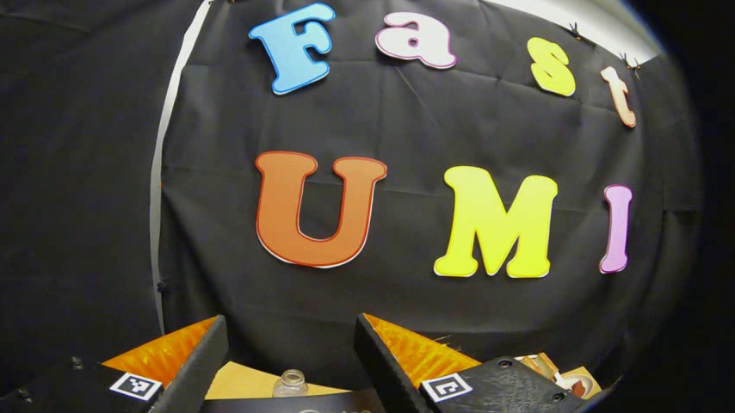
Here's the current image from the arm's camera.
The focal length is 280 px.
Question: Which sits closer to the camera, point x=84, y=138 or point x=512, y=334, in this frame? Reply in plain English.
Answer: Point x=84, y=138 is the nearer one.

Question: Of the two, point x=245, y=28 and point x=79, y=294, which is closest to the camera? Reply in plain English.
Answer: Going with point x=79, y=294.

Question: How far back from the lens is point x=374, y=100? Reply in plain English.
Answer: The camera is 614 mm from point x=374, y=100.

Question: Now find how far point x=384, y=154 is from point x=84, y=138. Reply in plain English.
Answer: Somewhere around 711 mm.

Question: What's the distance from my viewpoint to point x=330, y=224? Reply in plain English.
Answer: Its depth is about 596 mm.

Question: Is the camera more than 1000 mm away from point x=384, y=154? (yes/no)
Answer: No

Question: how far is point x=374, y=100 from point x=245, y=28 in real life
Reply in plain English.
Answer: roughly 479 mm

